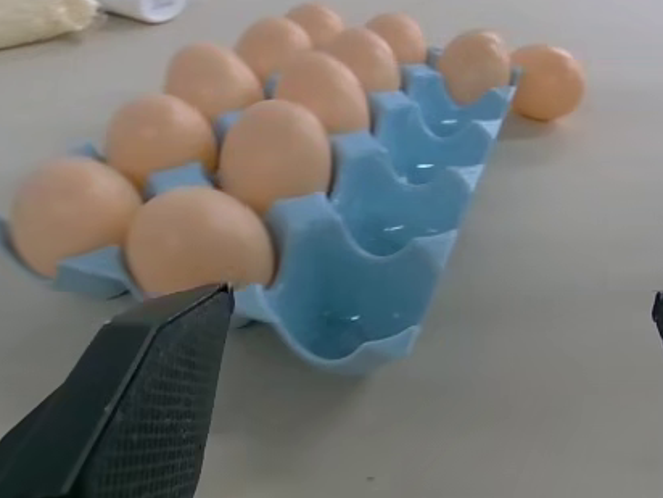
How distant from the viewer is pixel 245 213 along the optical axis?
18.9 cm

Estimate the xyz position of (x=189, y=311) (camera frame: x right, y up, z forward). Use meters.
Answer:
(-0.019, -0.009, 0.088)

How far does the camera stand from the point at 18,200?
198 millimetres

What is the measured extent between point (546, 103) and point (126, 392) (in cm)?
30.7

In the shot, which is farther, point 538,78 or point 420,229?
point 538,78

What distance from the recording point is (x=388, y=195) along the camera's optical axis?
230 millimetres

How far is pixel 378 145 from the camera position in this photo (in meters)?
0.236

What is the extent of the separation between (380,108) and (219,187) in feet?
0.265

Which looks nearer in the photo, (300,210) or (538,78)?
(300,210)

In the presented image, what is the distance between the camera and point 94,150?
250mm

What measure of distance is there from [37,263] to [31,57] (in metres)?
0.276

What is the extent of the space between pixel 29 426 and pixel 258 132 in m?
0.165

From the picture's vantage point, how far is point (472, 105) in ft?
0.967

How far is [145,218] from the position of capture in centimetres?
18.3

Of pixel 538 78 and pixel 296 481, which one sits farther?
pixel 538 78

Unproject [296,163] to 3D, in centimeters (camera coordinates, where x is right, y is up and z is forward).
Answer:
(-1.1, 2.9, 21.8)

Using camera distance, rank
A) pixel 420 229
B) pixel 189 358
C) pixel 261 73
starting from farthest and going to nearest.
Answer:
pixel 261 73 > pixel 420 229 > pixel 189 358

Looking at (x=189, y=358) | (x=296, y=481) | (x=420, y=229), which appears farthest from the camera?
(x=420, y=229)

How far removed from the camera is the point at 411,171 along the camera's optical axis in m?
0.257

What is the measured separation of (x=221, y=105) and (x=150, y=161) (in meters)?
0.053

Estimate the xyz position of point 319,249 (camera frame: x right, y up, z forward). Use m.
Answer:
(-0.003, 0.000, 0.194)

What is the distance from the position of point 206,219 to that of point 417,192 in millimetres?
81

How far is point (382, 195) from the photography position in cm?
23.0
